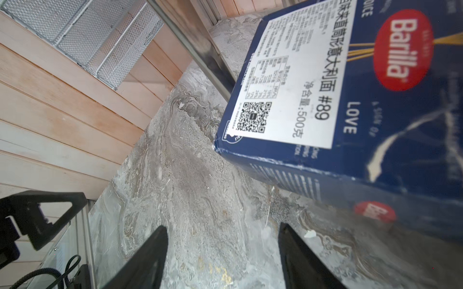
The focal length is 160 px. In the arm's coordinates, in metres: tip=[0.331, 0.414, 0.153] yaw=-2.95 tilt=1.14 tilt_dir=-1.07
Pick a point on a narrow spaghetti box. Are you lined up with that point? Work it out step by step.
Narrow spaghetti box: pixel (341, 122)
Where the gripper would land if it went straight down: (280, 243)
Offset right in the image ≈ 0.075 m
Offset up in the image ≈ 0.042 m
Image right, in the arm's axes = (cos(yaw), sin(yaw)) = (cos(-2.95), sin(-2.95)) = (-0.982, -0.190)
Image up, in the arm's axes = (-sin(yaw), cos(yaw)) = (0.190, -0.982)
Move = offset right × image right + offset up × image up = 0.075 × (-0.982, -0.190) + 0.042 × (0.190, -0.982) = (-0.066, -0.055) m
Target = tip + move = (0.331, 0.414) + (-0.066, -0.055) = (0.265, 0.359) m
Distance to move = √((-0.066)² + (-0.055)²) = 0.086 m
Lined up (within 0.02 m)? 0.086 ≥ 0.02, so no
